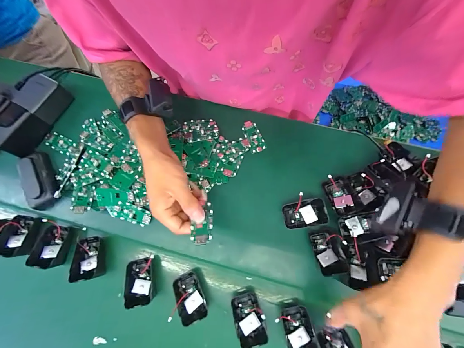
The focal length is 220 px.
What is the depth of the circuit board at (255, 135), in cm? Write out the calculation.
Edge pixels: (249, 120), (258, 152)
Real span ≈ 6.4 cm
Span in pixels = √((258 - 249)² + (152 - 120)²) = 33 px
Depth = focal length · real span / span in pixels = 220 · 6.4 / 33 = 42.7 cm
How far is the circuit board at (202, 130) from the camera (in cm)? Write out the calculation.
Edge pixels: (182, 132), (218, 127)
Real span ≈ 7.2 cm
Span in pixels = √((218 - 182)² + (132 - 127)²) = 36 px
Depth = focal length · real span / span in pixels = 220 · 7.2 / 36 = 44.0 cm
